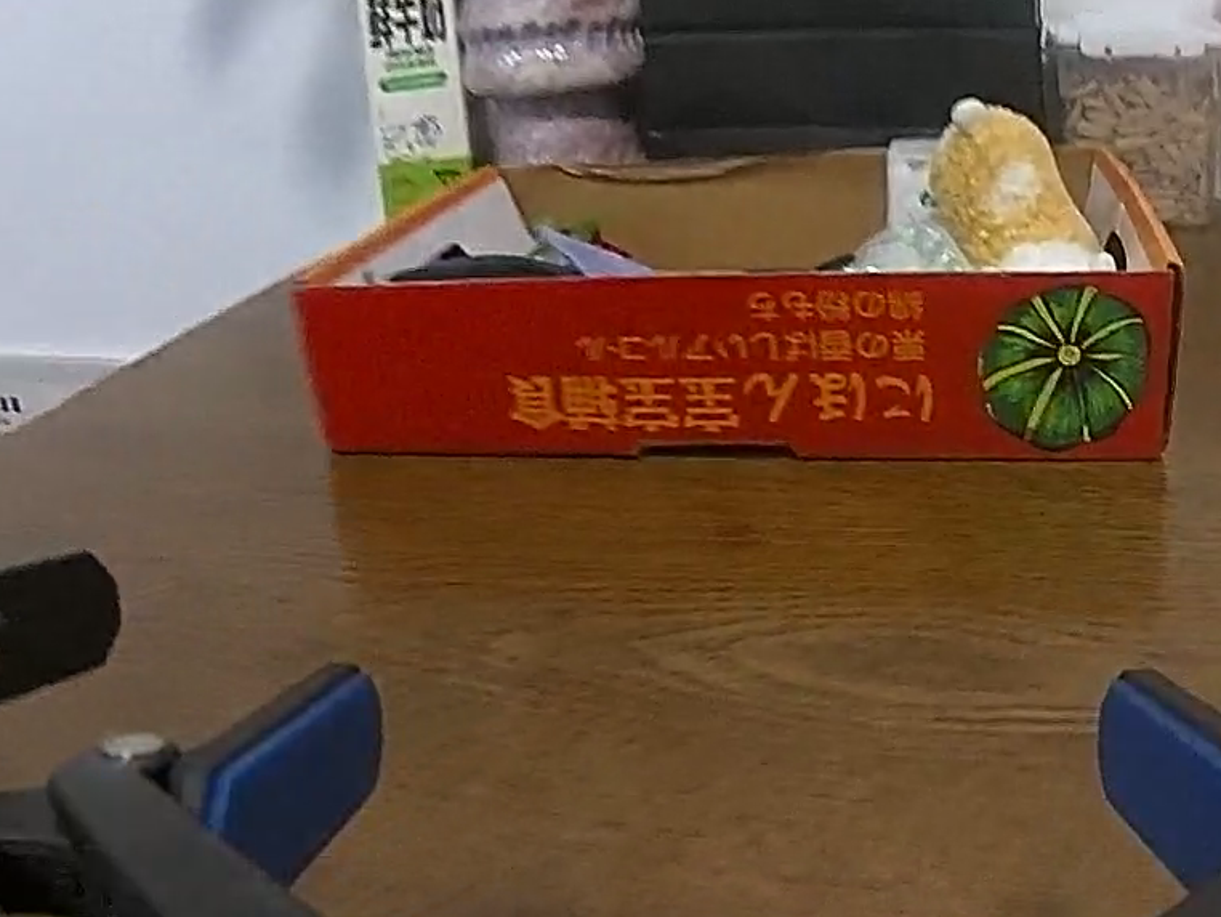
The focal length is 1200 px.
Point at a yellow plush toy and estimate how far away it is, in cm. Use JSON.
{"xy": [1008, 188], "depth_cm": 47.4}
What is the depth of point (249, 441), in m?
0.491
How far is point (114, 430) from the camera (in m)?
0.516
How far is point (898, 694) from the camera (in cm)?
30.1
